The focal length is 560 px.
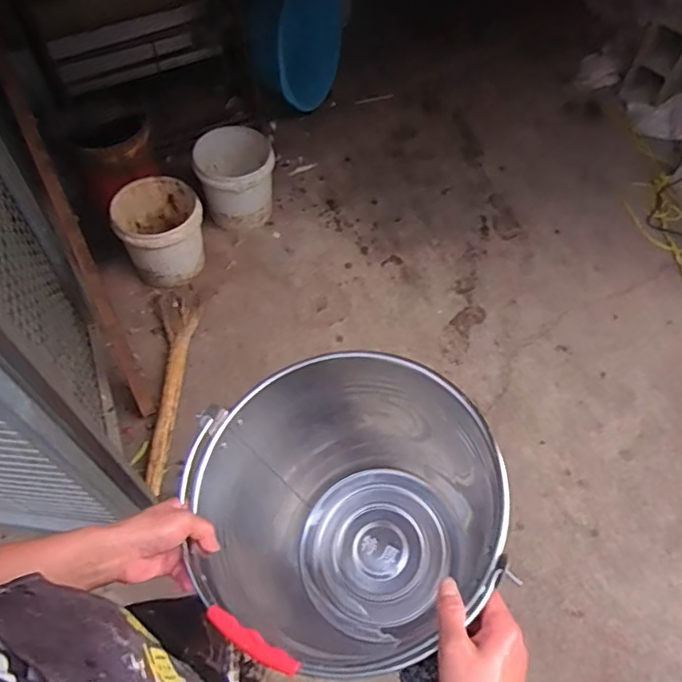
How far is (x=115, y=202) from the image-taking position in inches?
71.34

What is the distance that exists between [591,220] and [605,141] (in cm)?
51.2

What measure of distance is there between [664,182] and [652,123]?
0.38 m

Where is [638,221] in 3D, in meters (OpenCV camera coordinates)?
(1.108, -0.445, 2.085)

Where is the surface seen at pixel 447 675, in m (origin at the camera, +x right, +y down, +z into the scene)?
(0.078, 0.244, 0.407)

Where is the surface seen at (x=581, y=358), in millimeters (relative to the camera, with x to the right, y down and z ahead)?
(767, 56, 1784)

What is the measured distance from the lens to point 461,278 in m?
1.94

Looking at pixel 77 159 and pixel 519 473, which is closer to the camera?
pixel 519 473

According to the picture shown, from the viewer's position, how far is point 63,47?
2.00 meters

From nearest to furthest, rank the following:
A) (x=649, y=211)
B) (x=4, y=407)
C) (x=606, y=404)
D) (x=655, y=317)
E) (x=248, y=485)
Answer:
(x=4, y=407) → (x=248, y=485) → (x=606, y=404) → (x=655, y=317) → (x=649, y=211)

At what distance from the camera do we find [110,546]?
0.48m

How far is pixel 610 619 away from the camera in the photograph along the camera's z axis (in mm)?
1341

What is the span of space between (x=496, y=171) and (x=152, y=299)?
1.41 meters

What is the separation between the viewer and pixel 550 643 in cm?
132.1

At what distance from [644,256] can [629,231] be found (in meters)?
0.12

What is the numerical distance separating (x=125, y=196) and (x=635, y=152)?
2.02 metres

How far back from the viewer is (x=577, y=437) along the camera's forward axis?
5.342 feet

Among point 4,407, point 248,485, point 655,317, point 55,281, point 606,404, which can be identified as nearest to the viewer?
point 4,407

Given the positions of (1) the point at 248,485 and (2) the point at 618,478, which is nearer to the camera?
(1) the point at 248,485

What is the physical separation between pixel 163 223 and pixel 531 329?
128.8cm

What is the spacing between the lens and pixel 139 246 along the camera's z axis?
172.2 cm

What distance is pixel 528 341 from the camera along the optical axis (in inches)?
70.85

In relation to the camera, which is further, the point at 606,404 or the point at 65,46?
the point at 65,46
